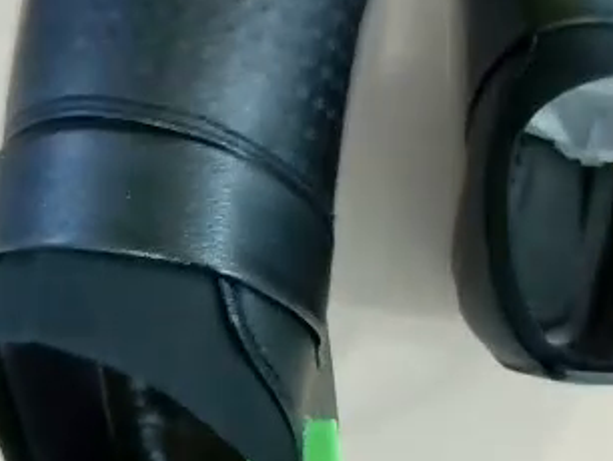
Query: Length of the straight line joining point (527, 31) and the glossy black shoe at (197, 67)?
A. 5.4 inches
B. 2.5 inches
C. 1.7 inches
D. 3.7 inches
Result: A
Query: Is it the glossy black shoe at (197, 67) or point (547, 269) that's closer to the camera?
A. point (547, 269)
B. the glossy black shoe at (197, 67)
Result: B
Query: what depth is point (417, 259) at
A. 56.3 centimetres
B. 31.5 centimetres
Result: B
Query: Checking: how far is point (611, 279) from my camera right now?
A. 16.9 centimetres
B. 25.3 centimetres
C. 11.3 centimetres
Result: B
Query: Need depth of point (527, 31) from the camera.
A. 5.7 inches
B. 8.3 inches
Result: B
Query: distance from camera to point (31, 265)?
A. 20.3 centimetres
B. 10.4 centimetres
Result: B
